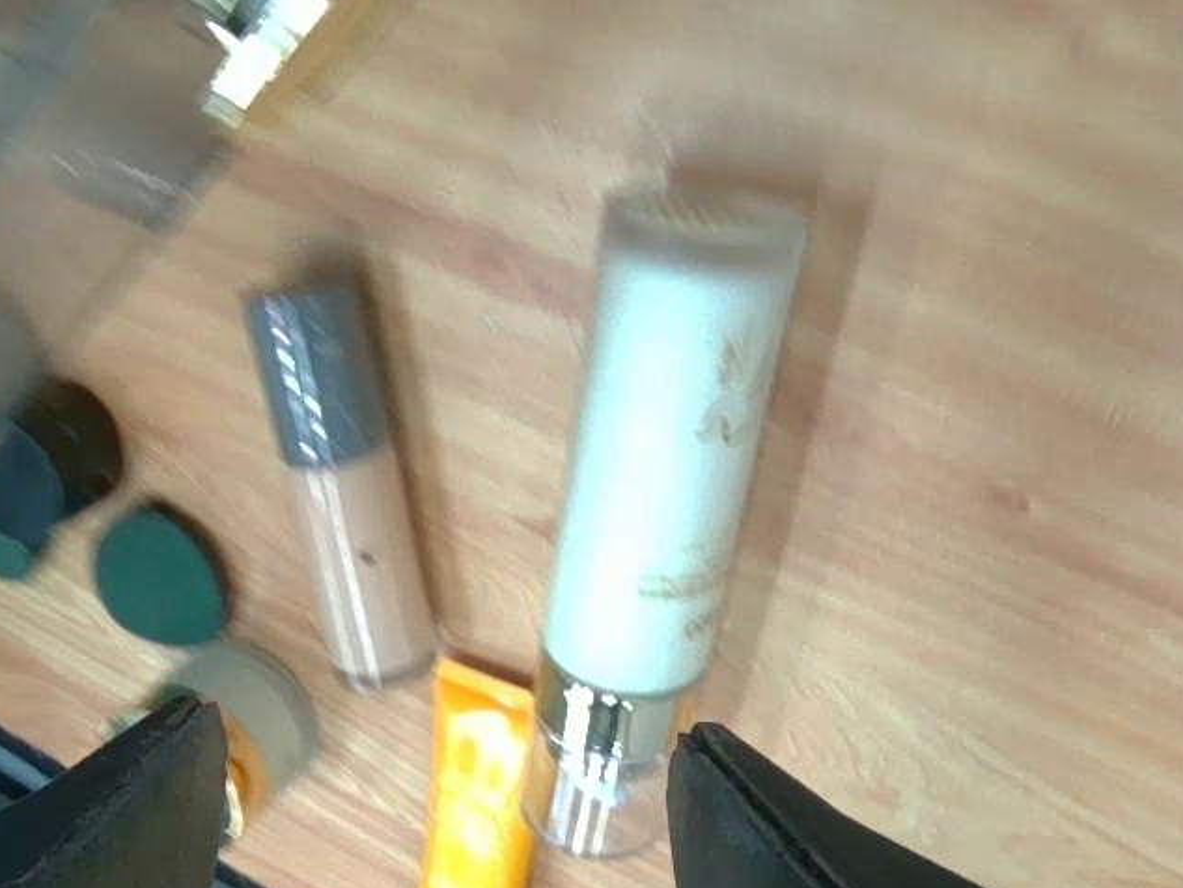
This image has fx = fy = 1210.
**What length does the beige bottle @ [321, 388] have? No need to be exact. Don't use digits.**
eleven centimetres

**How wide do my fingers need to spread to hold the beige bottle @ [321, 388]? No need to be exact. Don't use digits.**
three centimetres

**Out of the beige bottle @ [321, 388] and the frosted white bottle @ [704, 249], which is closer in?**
the frosted white bottle

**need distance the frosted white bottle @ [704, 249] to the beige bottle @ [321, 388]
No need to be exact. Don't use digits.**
eleven centimetres

